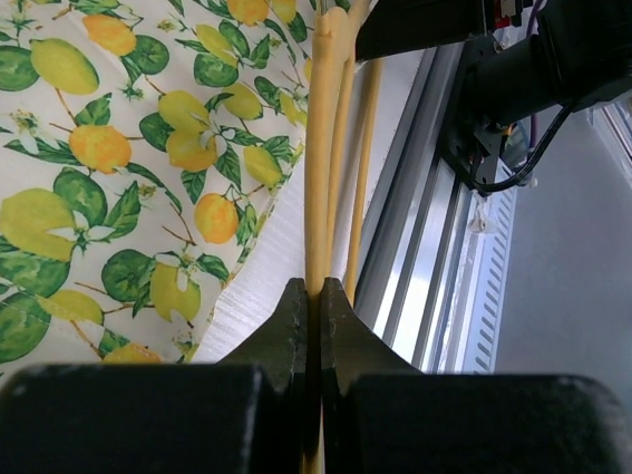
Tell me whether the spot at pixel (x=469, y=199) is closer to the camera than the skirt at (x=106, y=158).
No.
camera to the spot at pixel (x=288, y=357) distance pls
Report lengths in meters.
Its depth is about 0.083 m.
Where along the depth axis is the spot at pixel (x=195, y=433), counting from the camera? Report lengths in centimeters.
The depth is 3.1 cm.
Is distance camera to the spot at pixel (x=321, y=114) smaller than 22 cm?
Yes.
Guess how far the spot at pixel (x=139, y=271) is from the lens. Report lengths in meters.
Looks like 0.173 m.
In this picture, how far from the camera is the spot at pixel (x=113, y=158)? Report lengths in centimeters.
Roughly 17.7 cm.
